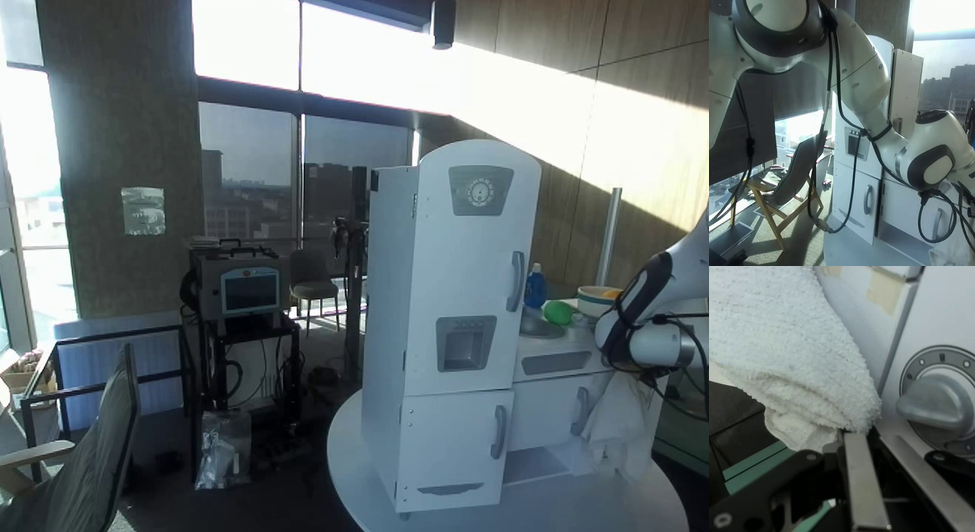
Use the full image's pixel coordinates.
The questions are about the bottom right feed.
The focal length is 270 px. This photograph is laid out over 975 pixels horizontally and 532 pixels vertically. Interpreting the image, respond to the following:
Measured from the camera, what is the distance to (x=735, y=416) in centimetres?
159.6

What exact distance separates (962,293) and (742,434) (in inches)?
69.65

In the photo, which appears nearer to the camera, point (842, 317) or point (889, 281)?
point (889, 281)

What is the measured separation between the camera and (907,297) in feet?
0.448

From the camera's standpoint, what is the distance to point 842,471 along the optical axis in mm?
106

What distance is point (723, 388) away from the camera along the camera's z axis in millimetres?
1419

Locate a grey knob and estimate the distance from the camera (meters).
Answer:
(939, 403), 0.139 meters

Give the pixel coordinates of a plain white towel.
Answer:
(771, 336)

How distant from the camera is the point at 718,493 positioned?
76.81 inches

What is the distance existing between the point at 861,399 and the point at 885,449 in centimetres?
3.1

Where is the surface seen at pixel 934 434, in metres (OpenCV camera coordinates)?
(0.050, 0.020, 0.157)

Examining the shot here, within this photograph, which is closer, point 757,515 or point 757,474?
point 757,515

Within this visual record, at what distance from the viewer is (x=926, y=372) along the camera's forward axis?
0.148m

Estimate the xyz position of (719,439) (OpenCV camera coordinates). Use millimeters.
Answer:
(-772, 256, 1625)

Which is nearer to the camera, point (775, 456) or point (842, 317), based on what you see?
point (842, 317)

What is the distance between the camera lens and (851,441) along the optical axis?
0.137 meters

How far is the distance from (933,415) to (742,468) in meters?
1.469

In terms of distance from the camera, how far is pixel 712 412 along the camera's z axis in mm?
1473
